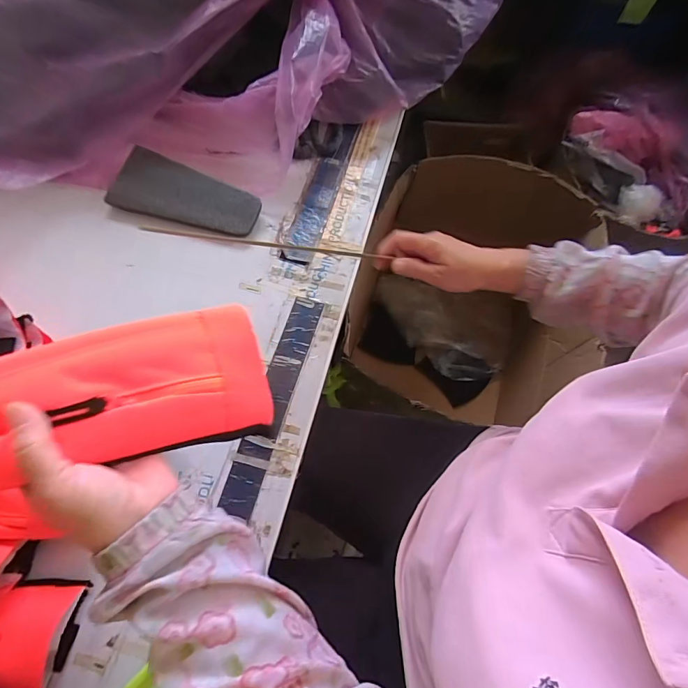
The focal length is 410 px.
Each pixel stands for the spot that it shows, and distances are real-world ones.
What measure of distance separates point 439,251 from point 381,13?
16.06 inches

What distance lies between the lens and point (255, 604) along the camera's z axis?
0.27 m

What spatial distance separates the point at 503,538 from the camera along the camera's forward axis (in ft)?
0.91

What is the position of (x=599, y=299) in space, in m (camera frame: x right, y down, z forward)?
(0.265, -0.046, 0.423)

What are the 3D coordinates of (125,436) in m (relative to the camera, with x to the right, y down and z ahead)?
(-0.152, 0.064, 0.283)

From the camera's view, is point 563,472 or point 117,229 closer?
point 563,472

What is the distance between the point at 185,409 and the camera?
30.2 cm

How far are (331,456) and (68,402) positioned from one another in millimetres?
344

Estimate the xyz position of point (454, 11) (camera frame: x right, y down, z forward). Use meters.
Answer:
(0.165, -0.496, 0.608)

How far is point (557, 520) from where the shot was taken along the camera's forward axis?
0.26 meters

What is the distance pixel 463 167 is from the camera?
0.98 metres

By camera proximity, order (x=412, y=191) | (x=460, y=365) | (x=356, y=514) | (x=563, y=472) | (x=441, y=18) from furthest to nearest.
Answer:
(x=460, y=365) > (x=412, y=191) > (x=441, y=18) > (x=356, y=514) > (x=563, y=472)

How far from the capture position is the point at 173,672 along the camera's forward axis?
24.3cm

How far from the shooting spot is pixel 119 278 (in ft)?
1.81

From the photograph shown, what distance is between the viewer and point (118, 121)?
58.9 cm

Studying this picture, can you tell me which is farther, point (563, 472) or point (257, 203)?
point (257, 203)

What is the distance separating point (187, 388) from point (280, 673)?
19.2 centimetres

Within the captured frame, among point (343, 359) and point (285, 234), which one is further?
point (343, 359)

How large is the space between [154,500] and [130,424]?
5.5 cm

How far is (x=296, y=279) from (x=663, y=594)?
1.567 feet

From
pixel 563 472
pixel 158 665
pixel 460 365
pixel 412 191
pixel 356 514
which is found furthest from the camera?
pixel 460 365

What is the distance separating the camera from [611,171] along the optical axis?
110.3 cm

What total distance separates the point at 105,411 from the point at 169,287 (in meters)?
0.29
